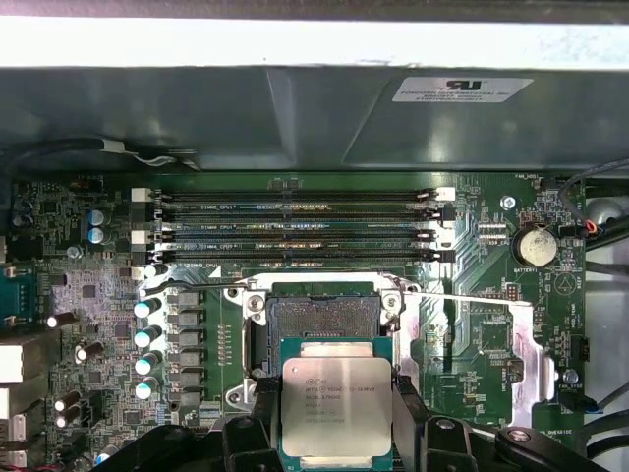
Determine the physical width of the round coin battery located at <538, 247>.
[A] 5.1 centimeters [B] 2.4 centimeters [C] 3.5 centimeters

[B] 2.4 centimeters

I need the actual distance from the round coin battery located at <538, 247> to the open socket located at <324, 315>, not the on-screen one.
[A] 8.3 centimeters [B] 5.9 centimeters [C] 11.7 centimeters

[C] 11.7 centimeters

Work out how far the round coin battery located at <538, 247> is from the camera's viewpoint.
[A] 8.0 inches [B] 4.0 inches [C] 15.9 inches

[A] 8.0 inches

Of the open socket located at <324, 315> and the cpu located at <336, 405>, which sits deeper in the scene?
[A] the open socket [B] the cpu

[A] the open socket

